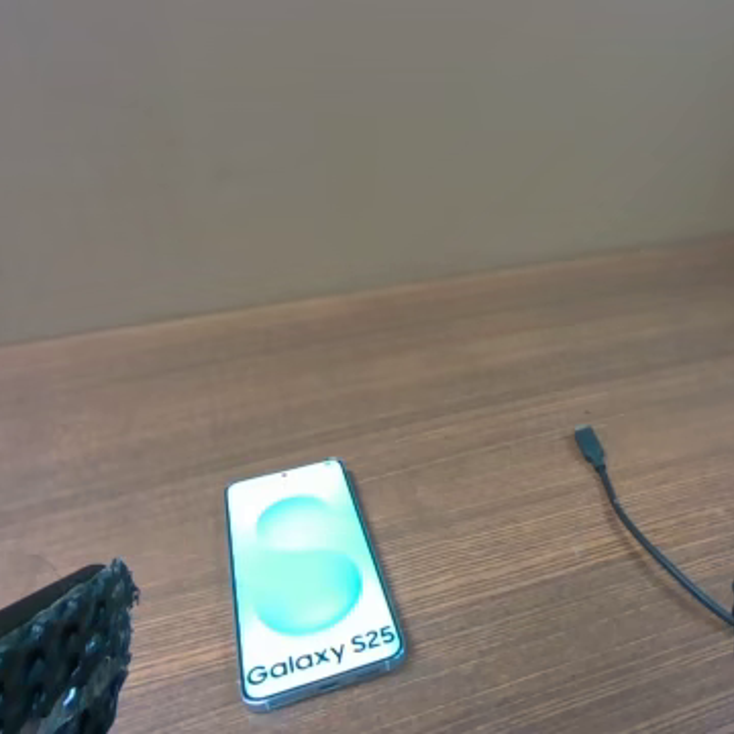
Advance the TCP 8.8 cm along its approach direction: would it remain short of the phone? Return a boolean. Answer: True
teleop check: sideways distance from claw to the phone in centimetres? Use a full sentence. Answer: The arm's lateral step to align the jaws with the phone is 5.5 cm to the left.
